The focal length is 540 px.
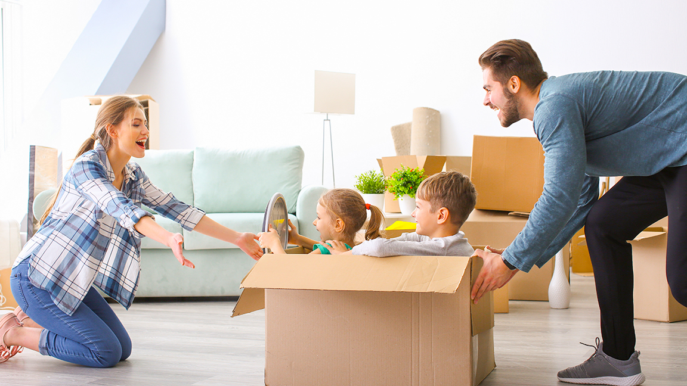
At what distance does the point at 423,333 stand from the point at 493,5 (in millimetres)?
3736

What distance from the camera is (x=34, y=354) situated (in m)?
1.79

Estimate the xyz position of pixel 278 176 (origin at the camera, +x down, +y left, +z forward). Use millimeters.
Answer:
(-91, 363, 2992)

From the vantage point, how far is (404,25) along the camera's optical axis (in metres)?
4.57

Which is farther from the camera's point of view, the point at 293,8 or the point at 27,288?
the point at 293,8

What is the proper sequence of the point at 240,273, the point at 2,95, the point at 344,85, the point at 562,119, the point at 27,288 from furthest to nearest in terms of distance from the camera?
the point at 2,95
the point at 344,85
the point at 240,273
the point at 27,288
the point at 562,119

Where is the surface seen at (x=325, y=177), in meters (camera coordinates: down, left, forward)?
(-0.13, 0.15, 4.71)

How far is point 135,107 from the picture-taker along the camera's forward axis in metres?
1.69

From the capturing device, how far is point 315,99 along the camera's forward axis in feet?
12.6

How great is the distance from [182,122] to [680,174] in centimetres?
466

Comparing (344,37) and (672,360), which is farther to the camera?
(344,37)

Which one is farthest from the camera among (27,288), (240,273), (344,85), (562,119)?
(344,85)

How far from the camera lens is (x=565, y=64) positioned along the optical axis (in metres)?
4.14

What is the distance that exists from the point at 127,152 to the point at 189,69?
3.77 meters

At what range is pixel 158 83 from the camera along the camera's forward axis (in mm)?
5301

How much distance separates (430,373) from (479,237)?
142cm

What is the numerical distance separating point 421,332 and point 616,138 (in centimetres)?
64

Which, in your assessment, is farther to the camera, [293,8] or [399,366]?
[293,8]

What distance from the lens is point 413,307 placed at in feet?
4.07

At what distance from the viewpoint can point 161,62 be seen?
5289 mm

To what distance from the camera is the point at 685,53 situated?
3.86 meters

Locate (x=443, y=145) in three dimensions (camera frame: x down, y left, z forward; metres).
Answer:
(-0.39, -0.83, 4.45)

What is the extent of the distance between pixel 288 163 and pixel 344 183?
1731 mm
